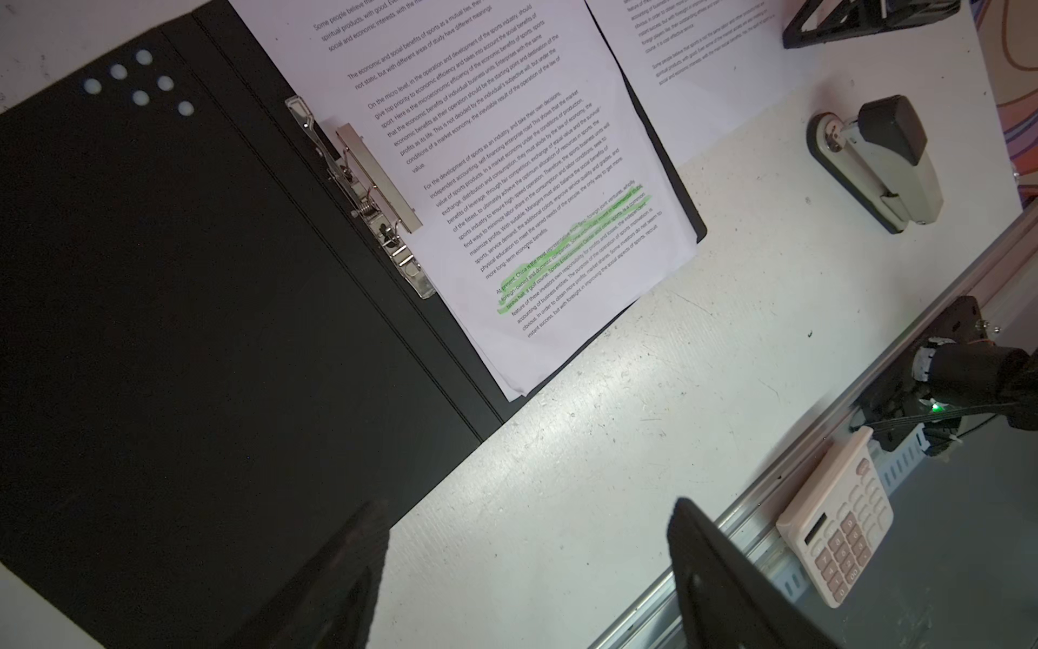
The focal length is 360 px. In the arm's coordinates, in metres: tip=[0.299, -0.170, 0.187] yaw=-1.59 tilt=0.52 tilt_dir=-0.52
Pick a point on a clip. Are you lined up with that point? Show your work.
Clip: pixel (371, 190)
Going straight down, the gripper lands at: (451, 393)
Error right in the picture ≈ -0.051 m
Error up in the picture ≈ 0.128 m
Picture right, in the arm's axes = (cos(yaw), sin(yaw)) = (cos(-1.59), sin(-1.59)) = (-0.019, -1.000)
Picture up, in the arm's axes = (-sin(yaw), cos(yaw)) = (1.000, -0.019)
Move = error right · picture right + error up · picture up = -0.051 · (-0.019, -1.000) + 0.128 · (1.000, -0.019) = (0.129, 0.049) m
Target = tip + move = (0.299, -0.170) + (0.129, 0.049) = (0.428, -0.121) m
Length of the move = √(0.129² + 0.049²) = 0.138 m
Lined up (within 0.02 m)? 0.138 ≥ 0.02, so no
